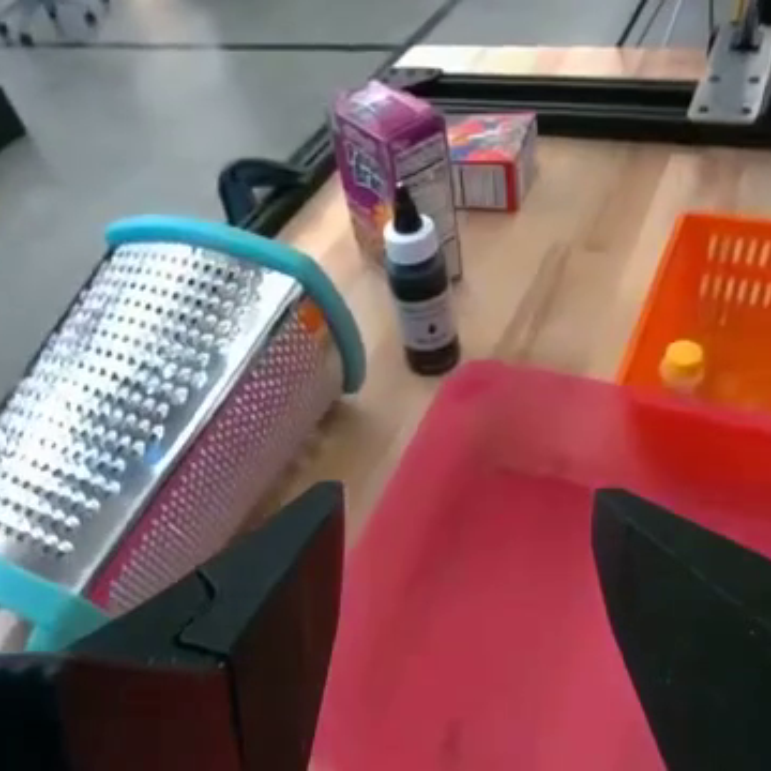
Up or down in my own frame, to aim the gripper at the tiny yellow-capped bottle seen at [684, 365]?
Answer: down
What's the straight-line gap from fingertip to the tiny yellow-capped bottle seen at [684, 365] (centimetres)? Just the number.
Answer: 23.2
